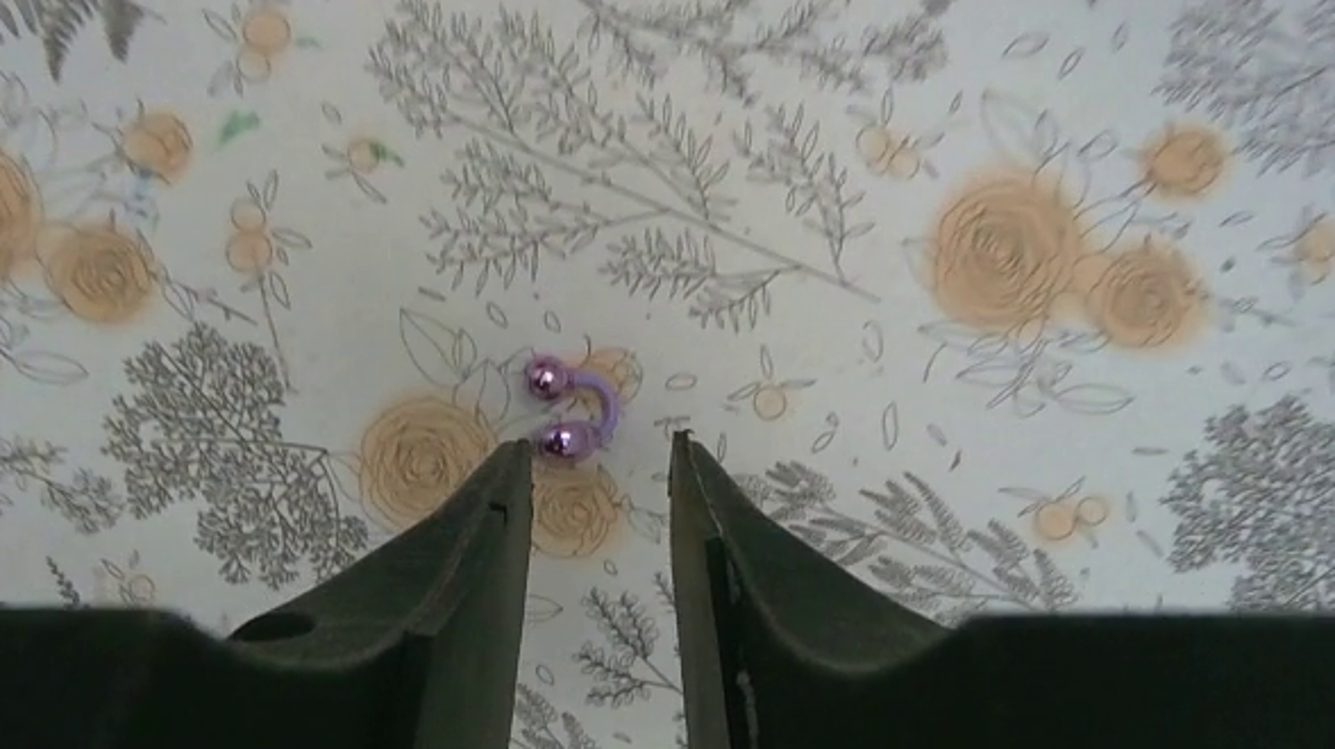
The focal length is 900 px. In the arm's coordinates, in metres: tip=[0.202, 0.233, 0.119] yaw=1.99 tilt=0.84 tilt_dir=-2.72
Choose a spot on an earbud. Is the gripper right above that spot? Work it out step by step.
Earbud: pixel (571, 441)
Spot straight below the gripper: (609, 405)
Error right in the image ≈ -0.010 m
Error up in the image ≈ -0.010 m
Image right, in the arm's axes = (cos(yaw), sin(yaw)) = (cos(1.99), sin(1.99)) = (-0.407, 0.913)
Image up, in the arm's axes = (-sin(yaw), cos(yaw)) = (-0.913, -0.407)
Move = error right · image right + error up · image up = -0.010 · (-0.407, 0.913) + (-0.010) · (-0.913, -0.407) = (0.013, -0.005) m
New position = tip + move = (0.202, 0.233) + (0.013, -0.005) = (0.215, 0.228) m
Length of the move = √(0.013² + (-0.005)²) = 0.014 m
Lined up (within 0.02 m)? 0.014 < 0.02, so yes
